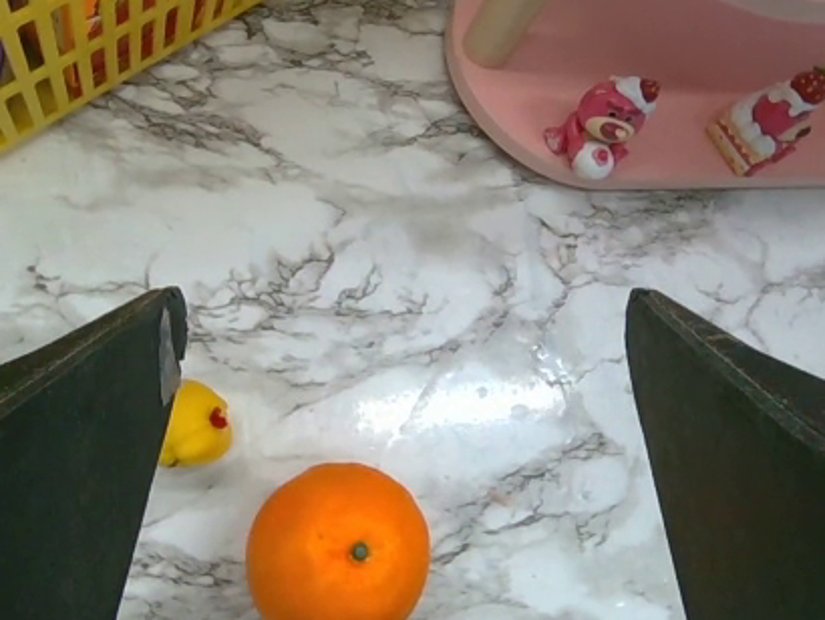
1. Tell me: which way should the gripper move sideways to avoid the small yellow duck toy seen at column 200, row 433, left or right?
right
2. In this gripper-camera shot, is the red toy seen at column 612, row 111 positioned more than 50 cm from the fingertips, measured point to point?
no
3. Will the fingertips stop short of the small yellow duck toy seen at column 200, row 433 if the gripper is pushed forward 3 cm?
yes
